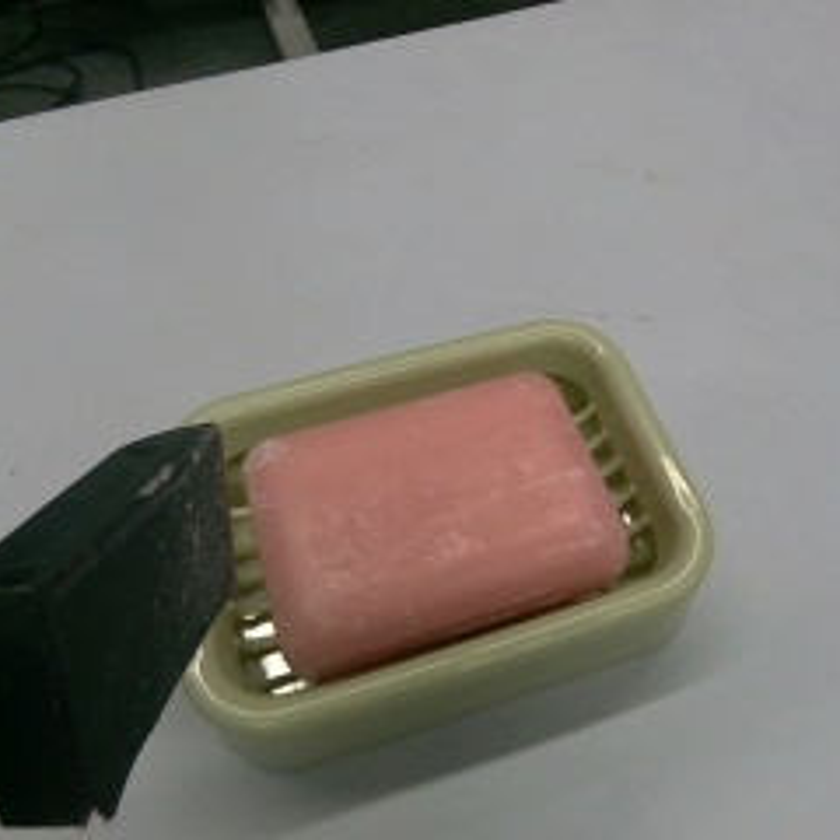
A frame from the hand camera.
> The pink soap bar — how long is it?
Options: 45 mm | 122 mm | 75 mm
75 mm
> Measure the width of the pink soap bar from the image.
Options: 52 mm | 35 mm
52 mm
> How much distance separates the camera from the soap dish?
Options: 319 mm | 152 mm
152 mm
